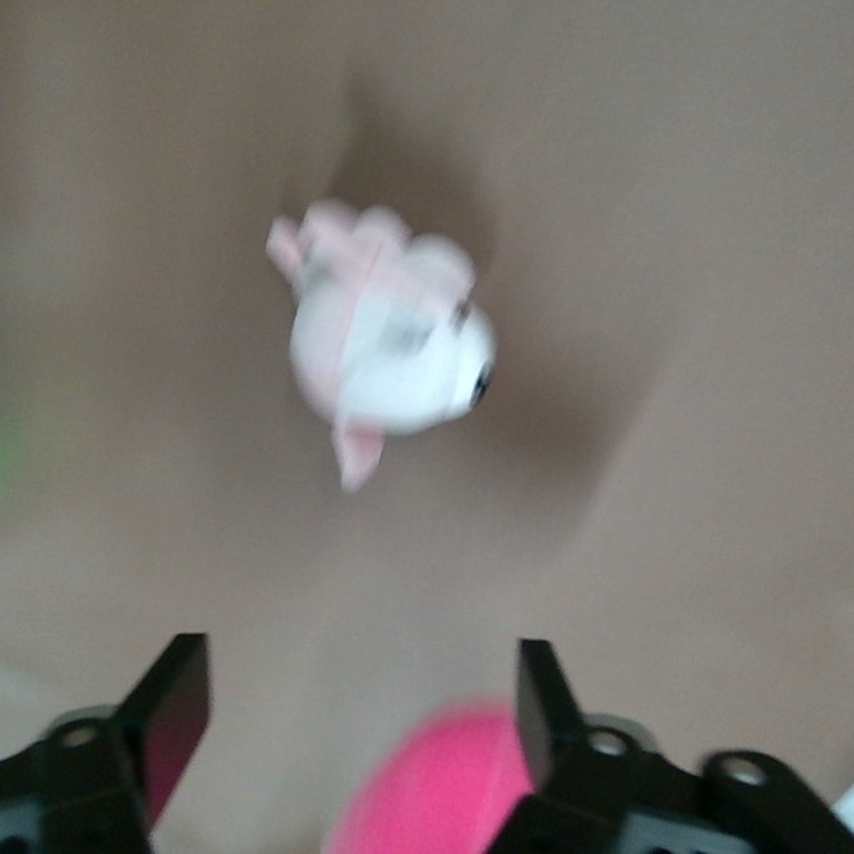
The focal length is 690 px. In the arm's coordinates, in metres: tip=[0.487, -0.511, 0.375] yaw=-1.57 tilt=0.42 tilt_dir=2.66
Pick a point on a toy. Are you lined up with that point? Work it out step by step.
Toy: pixel (390, 342)
Going straight down, the gripper lands at: (482, 329)
Gap right in the picture: about -0.046 m
Gap up in the picture: about 0.004 m
Picture right, in the arm's axes = (cos(yaw), sin(yaw)) = (cos(-1.57), sin(-1.57)) = (0.001, -1.000)
Picture up, in the arm's axes = (-sin(yaw), cos(yaw)) = (1.000, 0.001)
Move = gap right * picture right + gap up * picture up = -0.046 * (0.001, -1.000) + 0.004 * (1.000, 0.001) = (0.004, 0.046) m
Target = tip + move = (0.487, -0.511) + (0.004, 0.046) = (0.491, -0.465) m
Length of the move = sqrt(0.004^2 + 0.046^2) = 0.046 m
Lined up (within 0.02 m)? 0.046 >= 0.02, so no
